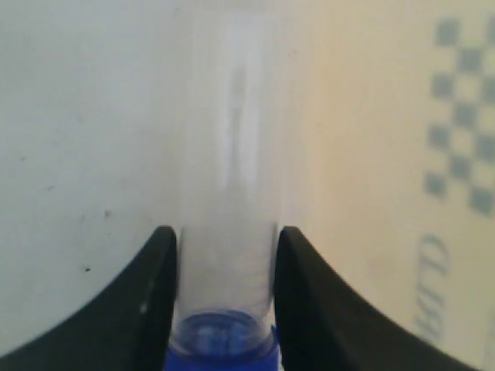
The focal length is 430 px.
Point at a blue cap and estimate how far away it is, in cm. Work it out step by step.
Position in the image: (210, 341)
Edges: (172, 341), (276, 341)
Apparent size = 276 - 172 = 104 px
Actual size ≈ 1.6 cm
Distance = focal length * actual size / apparent size = 430 * 1.6 / 104 = 6.6 cm
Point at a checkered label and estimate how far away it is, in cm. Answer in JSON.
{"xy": [468, 136], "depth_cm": 9.3}
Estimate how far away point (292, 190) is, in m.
0.148
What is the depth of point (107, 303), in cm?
7.6
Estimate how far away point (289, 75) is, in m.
0.143
